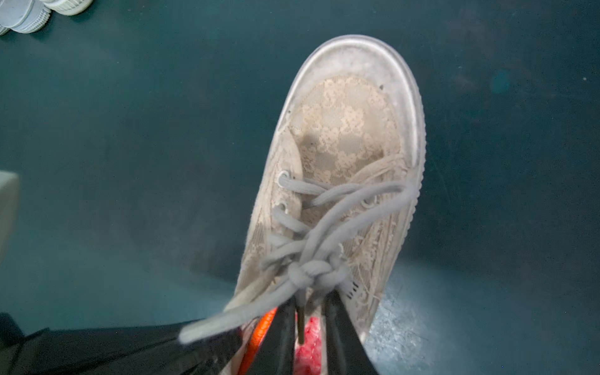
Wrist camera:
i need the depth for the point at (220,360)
110 millimeters.
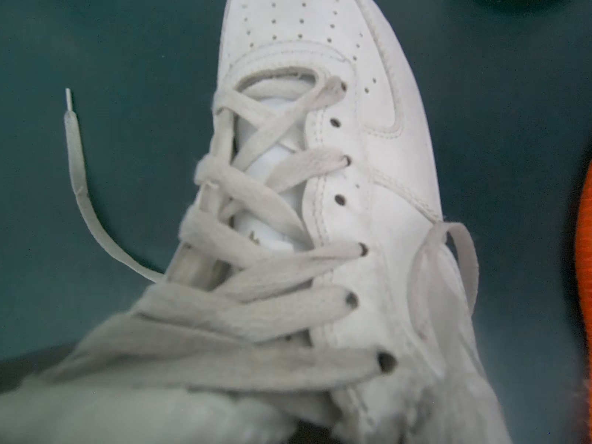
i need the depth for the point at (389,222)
80 millimeters.
